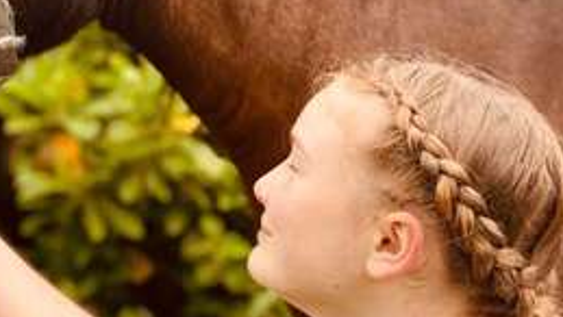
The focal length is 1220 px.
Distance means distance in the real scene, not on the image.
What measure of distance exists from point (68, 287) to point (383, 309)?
187cm

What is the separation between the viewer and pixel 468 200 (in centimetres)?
123

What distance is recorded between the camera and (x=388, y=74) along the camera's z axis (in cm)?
133

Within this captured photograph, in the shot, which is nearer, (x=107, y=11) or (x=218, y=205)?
(x=107, y=11)

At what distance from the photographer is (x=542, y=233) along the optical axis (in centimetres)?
132

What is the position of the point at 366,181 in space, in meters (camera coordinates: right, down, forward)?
(0.09, 0.02, 1.28)

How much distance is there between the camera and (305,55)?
1.93 metres

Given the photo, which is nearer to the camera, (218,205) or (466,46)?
(466,46)

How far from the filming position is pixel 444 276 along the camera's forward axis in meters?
1.29

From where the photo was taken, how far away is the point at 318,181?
1295 millimetres

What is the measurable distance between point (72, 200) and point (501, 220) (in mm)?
1754

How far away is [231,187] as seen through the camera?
294 cm

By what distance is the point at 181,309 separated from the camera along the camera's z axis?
3.31m

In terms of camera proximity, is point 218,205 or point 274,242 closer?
point 274,242

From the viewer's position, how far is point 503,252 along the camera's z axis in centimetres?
124

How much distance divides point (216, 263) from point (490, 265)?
70.6 inches

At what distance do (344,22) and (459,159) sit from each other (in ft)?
2.35

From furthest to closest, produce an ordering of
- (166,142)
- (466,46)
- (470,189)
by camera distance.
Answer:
1. (166,142)
2. (466,46)
3. (470,189)

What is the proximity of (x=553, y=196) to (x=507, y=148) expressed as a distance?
0.08 meters

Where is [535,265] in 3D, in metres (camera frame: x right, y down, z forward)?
(0.26, 0.11, 1.30)

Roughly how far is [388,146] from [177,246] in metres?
2.00

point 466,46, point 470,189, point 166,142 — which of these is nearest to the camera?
point 470,189

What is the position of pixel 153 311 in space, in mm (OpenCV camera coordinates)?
(-351, 419, 3344)
